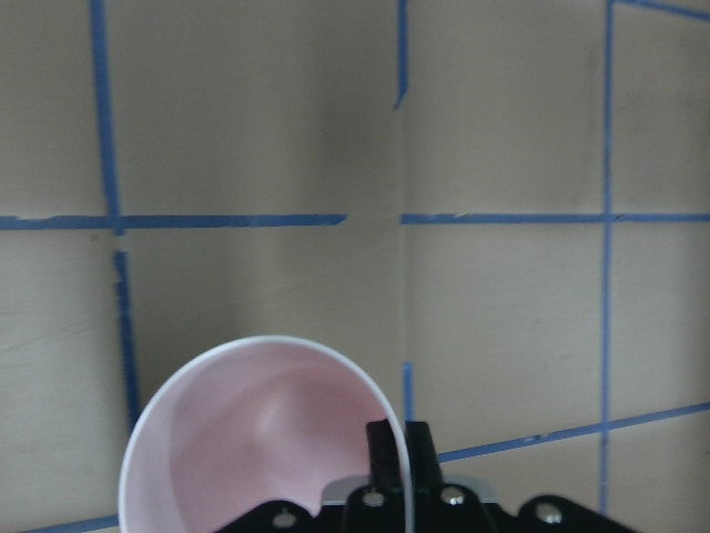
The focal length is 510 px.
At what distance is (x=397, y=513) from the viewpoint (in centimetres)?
10.9

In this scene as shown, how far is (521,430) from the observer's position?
0.50m

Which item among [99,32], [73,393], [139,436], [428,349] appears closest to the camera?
[139,436]

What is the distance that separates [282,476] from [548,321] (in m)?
0.36

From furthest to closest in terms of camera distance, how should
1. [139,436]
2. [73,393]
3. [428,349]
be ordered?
[428,349]
[73,393]
[139,436]

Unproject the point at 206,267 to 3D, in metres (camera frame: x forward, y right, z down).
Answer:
(0.415, -0.122, -0.001)

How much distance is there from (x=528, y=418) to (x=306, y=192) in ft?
1.00

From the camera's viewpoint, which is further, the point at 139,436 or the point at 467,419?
the point at 467,419

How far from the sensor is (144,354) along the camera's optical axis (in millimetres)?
412

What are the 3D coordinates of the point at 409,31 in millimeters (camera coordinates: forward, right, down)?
(433, 44, -199)

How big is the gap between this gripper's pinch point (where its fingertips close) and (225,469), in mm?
69

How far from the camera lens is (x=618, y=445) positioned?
0.53 meters

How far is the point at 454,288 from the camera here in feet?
1.53

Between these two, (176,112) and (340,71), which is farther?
(340,71)

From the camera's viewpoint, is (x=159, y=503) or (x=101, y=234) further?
(x=101, y=234)

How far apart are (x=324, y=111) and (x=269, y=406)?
28.8 cm

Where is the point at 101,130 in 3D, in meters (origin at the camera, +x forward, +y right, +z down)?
(0.386, -0.193, -0.104)

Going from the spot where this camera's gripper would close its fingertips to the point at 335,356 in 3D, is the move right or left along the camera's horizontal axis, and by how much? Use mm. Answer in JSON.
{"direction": "left", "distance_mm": 20}

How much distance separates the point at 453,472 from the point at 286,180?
1.022 feet

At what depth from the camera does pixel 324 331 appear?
0.44 meters

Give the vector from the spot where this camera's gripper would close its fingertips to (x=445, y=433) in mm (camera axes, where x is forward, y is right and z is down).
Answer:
(321, 69, 97)

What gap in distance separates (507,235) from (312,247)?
0.18 meters

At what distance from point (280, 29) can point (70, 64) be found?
0.16 meters

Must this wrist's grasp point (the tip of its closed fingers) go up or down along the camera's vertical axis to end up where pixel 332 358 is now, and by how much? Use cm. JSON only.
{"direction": "up", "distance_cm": 2.8}

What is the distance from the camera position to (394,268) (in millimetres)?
451

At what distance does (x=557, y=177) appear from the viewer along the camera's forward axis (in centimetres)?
47.9

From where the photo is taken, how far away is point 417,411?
1.549 feet
